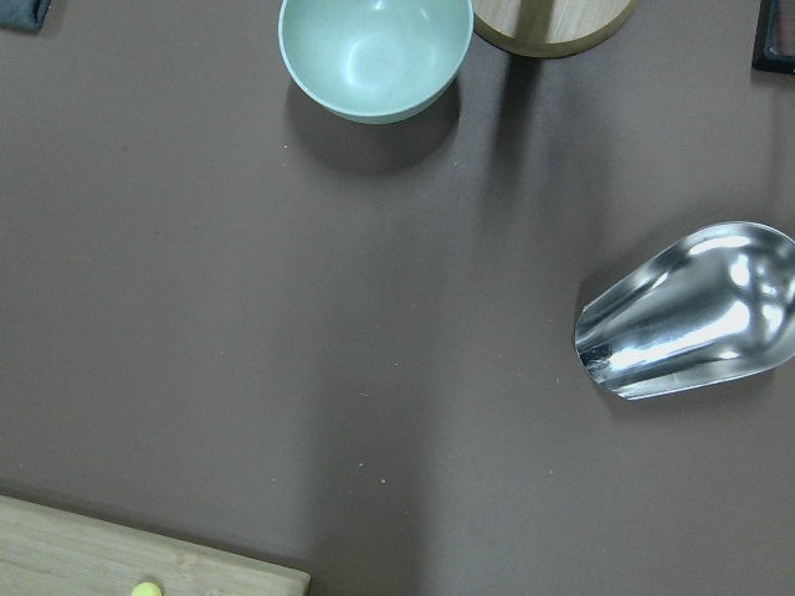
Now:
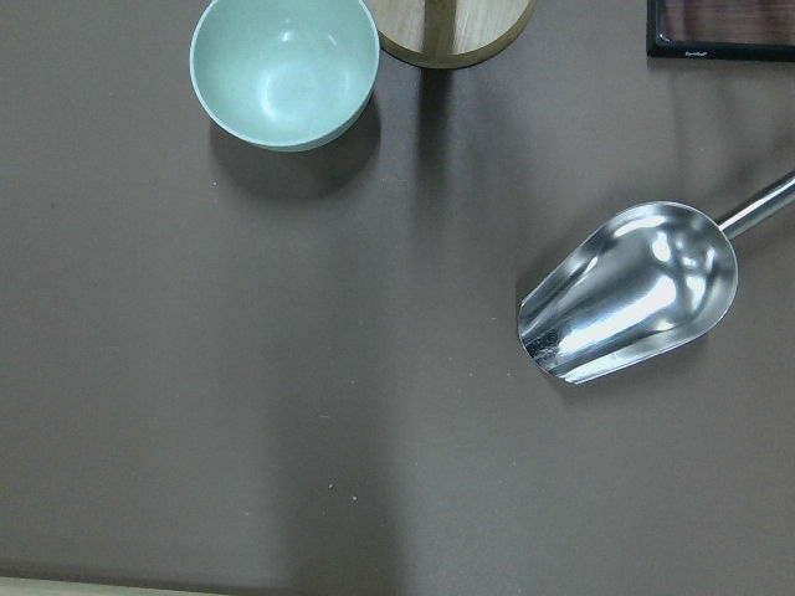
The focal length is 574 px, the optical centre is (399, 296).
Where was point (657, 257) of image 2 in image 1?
[734, 281]
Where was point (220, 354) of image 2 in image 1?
[269, 317]
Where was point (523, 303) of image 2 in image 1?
[584, 310]
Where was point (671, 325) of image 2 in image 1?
[736, 354]
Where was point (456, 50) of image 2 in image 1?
[550, 39]
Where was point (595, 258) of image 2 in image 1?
[666, 274]
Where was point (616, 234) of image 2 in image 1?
[693, 250]
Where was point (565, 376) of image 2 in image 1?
[618, 391]
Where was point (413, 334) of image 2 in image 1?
[464, 325]
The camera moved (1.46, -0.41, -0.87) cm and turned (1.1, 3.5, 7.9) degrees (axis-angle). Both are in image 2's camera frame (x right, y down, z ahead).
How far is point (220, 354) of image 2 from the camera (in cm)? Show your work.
In image 1: (269, 317)
Lens distortion: small
With the camera's turn undone = (269, 317) rotated by (-1.1, -3.5, -7.9) degrees = (236, 349)
Disparity in x = 236 - 220 = 16 px
Pixels from centre = 236 - 399 = -163 px
Depth = (focal length * move right - pixels from centre * move ahead) / disparity = (574 * 1.46 - (-163) * (-0.87)) / 16 = (838.04 - 141.81) / 16 = 696.23 / 16 = 43.5 cm
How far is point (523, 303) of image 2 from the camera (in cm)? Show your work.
In image 1: (584, 310)
Lens distortion: small
With the camera's turn undone = (584, 310) rotated by (-1.1, -3.5, -7.9) degrees = (547, 298)
Disparity in x = 547 - 523 = 24 px
Pixels from centre = 547 - 399 = 148 px
Depth = (focal length * move right - pixels from centre * move ahead) / disparity = (574 * 1.46 - 148 * (-0.87)) / 24 = (838.04 - (-128.76)) / 24 = 966.8 / 24 = 40.3 cm
